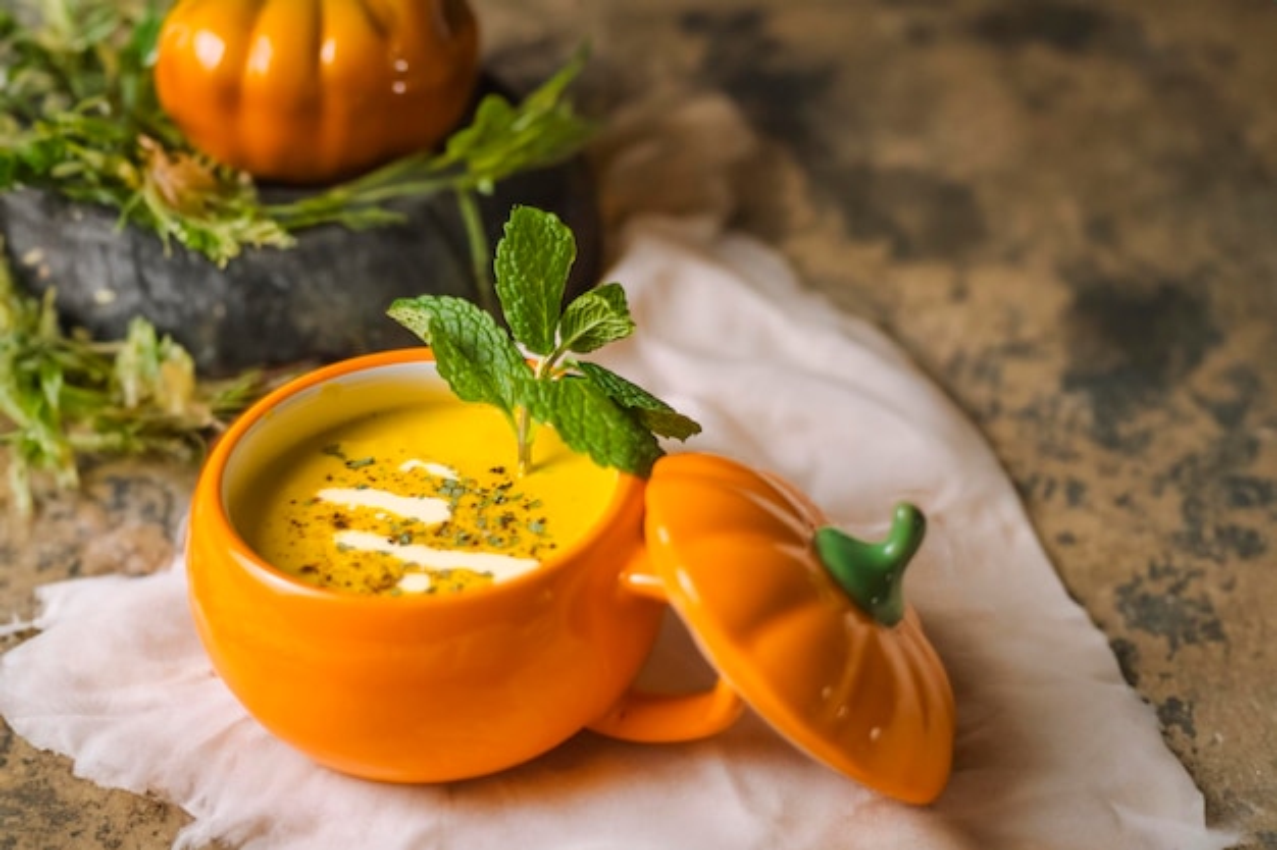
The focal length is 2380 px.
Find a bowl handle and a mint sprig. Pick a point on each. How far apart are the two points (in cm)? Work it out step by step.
Bowl handle: at (666, 706), depth ≈ 58.6 cm
Mint sprig: at (547, 353), depth ≈ 58.3 cm
Difference in the image plane ≈ 9.1 cm
Depth difference = 58.6 − 58.3 = 0.3 cm
Distance = √(difference in the image plane² + depth difference²) = √(9.1² + 0.3²) = 9.1 cm
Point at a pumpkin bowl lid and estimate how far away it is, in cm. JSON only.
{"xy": [804, 620], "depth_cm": 54.1}
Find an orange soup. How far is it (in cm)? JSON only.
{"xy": [421, 500], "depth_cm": 57.4}
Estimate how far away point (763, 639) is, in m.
0.536
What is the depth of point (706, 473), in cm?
56.2
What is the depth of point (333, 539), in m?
0.565
